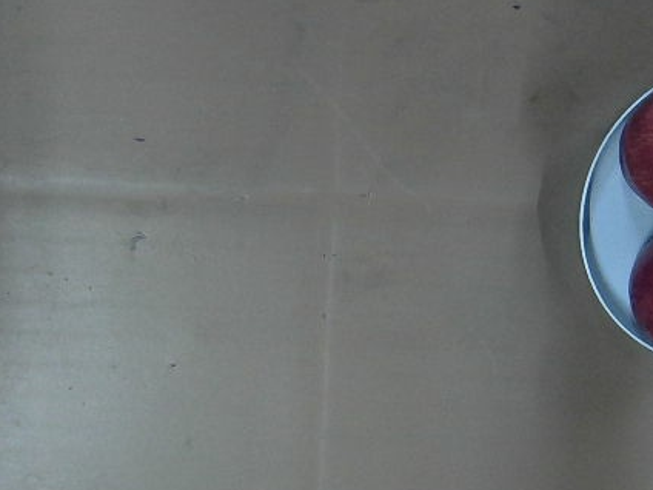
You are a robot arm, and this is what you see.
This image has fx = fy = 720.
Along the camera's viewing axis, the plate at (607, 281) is 17.5 in out.
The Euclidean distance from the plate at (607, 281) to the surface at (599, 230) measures 1.2 in.
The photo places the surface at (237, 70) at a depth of 16.8 in.
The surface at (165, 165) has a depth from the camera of 16.9 in.
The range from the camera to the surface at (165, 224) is 17.0 in.
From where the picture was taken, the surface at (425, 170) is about 17.3 in away.
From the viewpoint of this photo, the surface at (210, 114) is 16.9 in away.
